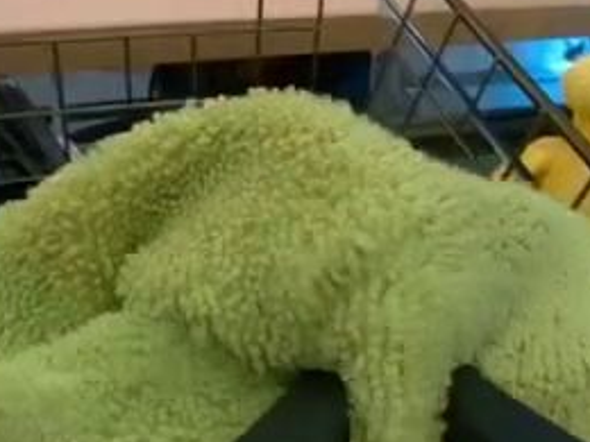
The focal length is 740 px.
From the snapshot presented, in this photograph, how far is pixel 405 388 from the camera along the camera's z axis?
3.49 inches

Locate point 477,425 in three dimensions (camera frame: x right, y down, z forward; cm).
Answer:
(2.0, 2.3, 8.0)

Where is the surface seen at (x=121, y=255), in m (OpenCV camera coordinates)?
(-0.026, 0.005, 0.111)

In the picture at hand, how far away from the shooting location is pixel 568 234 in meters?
0.110

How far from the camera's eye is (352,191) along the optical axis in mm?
101

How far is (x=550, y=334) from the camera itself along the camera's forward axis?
0.336 feet

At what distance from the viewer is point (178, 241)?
107 millimetres

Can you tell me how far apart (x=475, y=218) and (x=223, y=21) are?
1.185ft

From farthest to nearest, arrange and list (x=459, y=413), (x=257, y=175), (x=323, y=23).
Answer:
(x=323, y=23) > (x=257, y=175) > (x=459, y=413)

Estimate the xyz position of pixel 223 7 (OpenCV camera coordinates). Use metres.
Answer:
(-0.043, -0.126, 0.447)

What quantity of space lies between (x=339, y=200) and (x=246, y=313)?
2.0 cm

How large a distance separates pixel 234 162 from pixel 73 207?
2.5cm

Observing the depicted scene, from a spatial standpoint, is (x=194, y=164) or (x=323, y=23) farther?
(x=323, y=23)

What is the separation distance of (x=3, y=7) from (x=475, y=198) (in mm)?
381

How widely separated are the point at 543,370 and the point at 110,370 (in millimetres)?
60

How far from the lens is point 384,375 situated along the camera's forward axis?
0.089m

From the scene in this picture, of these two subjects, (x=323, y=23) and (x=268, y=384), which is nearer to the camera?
(x=268, y=384)

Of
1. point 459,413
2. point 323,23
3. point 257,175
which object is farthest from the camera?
point 323,23

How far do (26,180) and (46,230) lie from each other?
231 millimetres

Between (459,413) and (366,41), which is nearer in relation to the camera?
(459,413)

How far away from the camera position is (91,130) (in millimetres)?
351

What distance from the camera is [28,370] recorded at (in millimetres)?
105

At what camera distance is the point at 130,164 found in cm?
10.9
